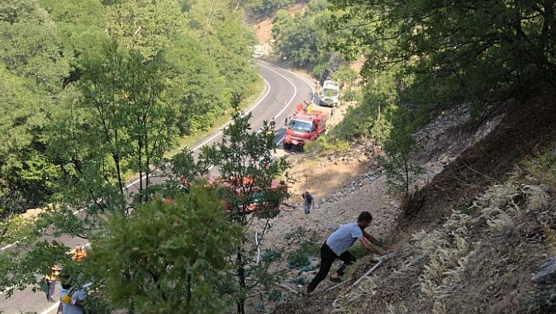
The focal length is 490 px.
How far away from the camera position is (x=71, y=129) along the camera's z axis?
974 centimetres

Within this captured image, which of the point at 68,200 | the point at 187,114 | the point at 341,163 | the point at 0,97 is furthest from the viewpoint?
the point at 341,163

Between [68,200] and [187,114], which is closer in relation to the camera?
[68,200]

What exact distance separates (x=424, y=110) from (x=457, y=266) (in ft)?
14.5

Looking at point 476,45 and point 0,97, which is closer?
point 476,45

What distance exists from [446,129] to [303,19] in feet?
161

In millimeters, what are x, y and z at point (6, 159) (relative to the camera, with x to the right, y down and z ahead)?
(-11962, 91, 21810)

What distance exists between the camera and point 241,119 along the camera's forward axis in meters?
7.33

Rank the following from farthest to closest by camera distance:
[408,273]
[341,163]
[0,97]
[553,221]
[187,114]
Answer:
[341,163] → [0,97] → [187,114] → [408,273] → [553,221]

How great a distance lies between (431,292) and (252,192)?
298cm

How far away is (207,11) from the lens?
51888 millimetres

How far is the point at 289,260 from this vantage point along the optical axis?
816 centimetres

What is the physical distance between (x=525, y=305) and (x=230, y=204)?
4.10 metres

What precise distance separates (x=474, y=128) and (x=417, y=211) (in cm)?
248

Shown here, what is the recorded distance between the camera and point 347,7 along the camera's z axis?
9.81 m

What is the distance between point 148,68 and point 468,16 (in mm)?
5539

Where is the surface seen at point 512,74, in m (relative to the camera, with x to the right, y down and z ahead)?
(4.23, -1.48, 8.87)

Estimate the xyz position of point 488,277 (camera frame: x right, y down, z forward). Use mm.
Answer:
(2338, 1334, 5460)

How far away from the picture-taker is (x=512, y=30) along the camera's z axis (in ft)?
27.7

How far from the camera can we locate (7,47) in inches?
886

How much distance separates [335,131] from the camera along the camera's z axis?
91.8ft

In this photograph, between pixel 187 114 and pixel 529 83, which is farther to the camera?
pixel 187 114

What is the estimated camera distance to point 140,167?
8785mm
